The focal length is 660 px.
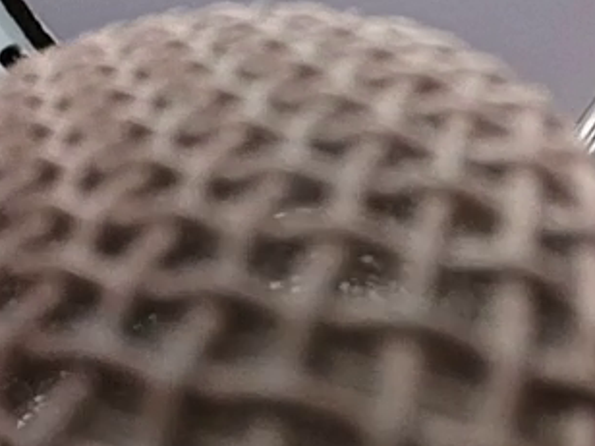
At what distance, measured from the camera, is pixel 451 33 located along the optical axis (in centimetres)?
62.3

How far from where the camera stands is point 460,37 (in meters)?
0.629

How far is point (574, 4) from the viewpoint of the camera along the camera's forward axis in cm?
66.0

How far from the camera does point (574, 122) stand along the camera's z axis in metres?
0.740

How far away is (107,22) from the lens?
1.647ft

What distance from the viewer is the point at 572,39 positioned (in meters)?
0.681
